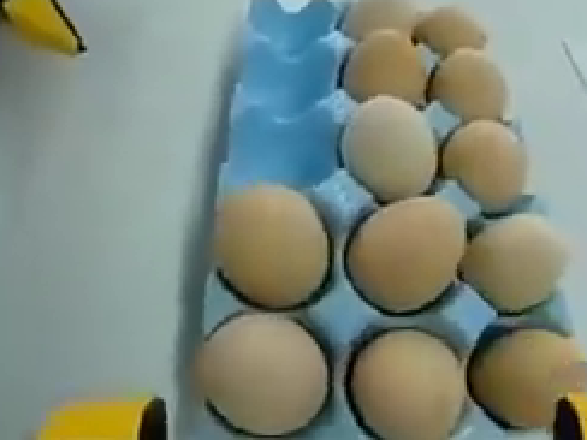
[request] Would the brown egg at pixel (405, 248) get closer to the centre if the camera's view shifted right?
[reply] Yes
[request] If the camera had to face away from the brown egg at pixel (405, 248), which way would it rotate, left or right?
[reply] Left
